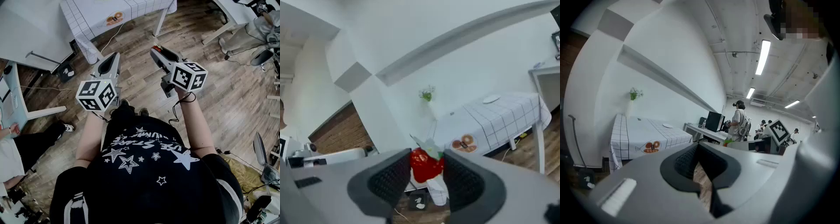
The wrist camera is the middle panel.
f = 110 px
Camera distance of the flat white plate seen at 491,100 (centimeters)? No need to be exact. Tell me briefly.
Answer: 73 centimetres or so.
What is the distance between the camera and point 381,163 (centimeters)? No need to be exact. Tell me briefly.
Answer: Looks like 8 centimetres.
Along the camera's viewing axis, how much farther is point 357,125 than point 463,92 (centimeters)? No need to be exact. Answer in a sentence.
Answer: Point 357,125 is 32 centimetres farther back.
